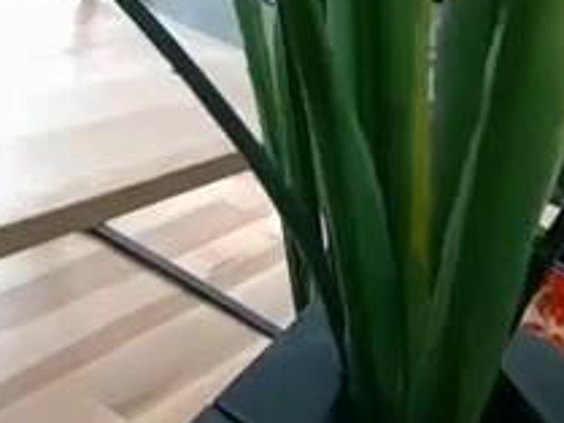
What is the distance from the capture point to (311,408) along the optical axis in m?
0.076

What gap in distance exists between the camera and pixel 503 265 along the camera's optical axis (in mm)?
80

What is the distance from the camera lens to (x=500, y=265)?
8.0cm

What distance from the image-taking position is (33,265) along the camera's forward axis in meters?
0.526

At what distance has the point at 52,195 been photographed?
28.6 centimetres

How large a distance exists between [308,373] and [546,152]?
0.100 ft

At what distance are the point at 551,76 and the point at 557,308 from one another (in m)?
0.538

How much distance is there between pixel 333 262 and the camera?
89 mm

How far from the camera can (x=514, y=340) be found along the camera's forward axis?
9.2cm

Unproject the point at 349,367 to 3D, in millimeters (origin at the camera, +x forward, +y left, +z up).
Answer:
(89, -7, -16)

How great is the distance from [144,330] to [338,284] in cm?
41.5

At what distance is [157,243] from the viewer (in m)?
0.579

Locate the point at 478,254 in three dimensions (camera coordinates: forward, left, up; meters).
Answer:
(0.080, -0.018, -0.004)

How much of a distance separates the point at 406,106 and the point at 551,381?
1.19 inches

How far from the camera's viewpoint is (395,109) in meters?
0.082

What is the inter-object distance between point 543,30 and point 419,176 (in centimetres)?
1.9

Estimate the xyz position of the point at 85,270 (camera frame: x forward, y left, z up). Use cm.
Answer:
(53.2, 11.7, -3.5)

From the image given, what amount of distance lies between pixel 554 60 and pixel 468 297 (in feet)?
0.077
